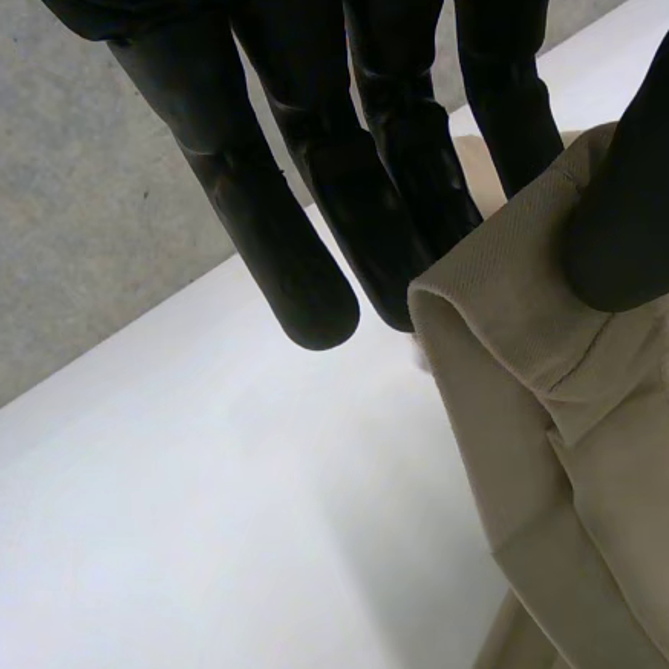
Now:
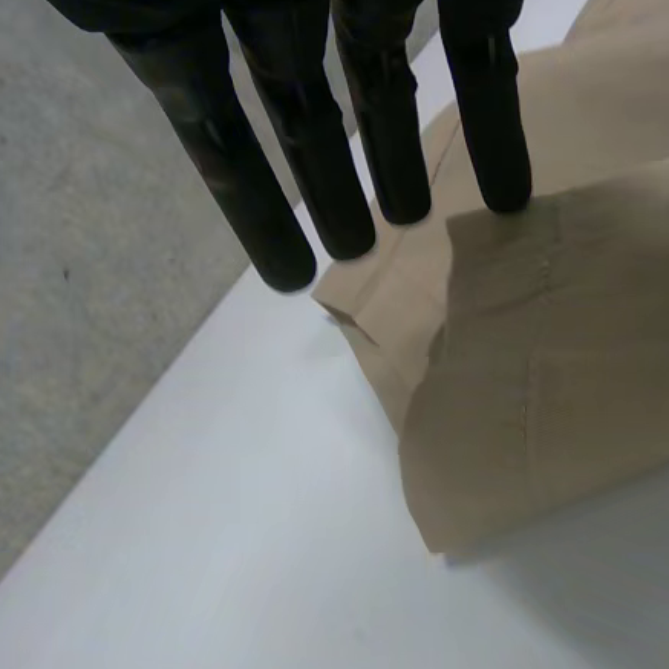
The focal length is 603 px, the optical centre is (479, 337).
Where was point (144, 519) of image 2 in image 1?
[147, 374]
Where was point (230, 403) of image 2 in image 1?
[226, 319]
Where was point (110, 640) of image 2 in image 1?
[108, 433]
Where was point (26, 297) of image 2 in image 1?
[114, 202]
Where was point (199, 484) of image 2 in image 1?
[190, 362]
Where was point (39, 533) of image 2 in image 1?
[64, 366]
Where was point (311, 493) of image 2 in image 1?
[254, 382]
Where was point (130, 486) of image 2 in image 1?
[142, 352]
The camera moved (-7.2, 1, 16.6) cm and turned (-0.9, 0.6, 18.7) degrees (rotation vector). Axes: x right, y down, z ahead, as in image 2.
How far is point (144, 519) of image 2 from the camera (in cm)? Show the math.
Same point in image 1: (147, 374)
Lens distortion: small
Corrected for the turn = (147, 374) rotated by (0.9, -0.6, -18.7) degrees = (168, 471)
Parallax in y = 471 - 519 = -48 px
Pixels from centre = 471 - 337 = 134 px
Depth = (focal length · move down - pixels from centre · move ahead) / parallax = (603 · 1 - 134 · 16.6) / (-48) = (603 - 2224.4) / (-48) = -1621.4 / (-48) = 33.8 cm
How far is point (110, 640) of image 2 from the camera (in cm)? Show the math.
Same point in image 1: (108, 433)
Lens distortion: small
Corrected for the turn = (108, 433) rotated by (0.9, -0.6, -18.7) degrees = (150, 539)
Parallax in y = 539 - 640 = -101 px
Pixels from centre = 539 - 337 = 202 px
Depth = (focal length · move down - pixels from centre · move ahead) / parallax = (603 · 1 - 202 · 16.6) / (-101) = (603 - 3353.2) / (-101) = -2750.2 / (-101) = 27.2 cm
